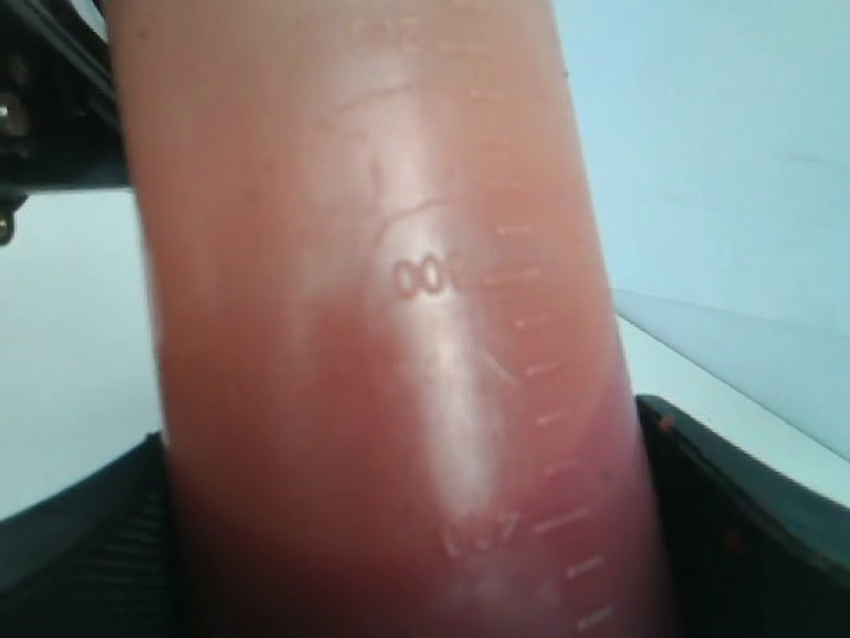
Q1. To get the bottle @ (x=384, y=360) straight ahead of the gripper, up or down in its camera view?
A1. Up.

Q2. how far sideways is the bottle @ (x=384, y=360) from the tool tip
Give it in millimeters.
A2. Left: 7 mm.

